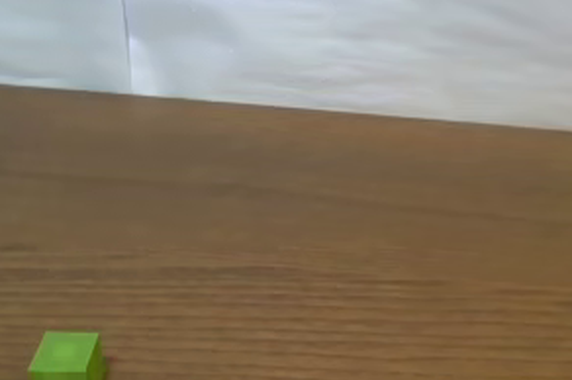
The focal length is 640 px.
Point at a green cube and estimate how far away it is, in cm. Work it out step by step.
Location: (67, 369)
Endpoints: (28, 371), (104, 371)
Size in pixels = 104 - 28 = 76 px
Real size ≈ 3.4 cm
Depth = focal length * real size / size in pixels = 640 * 3.4 / 76 = 28.6 cm
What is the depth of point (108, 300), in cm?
37.9
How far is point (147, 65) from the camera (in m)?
0.63
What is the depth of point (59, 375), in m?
0.30
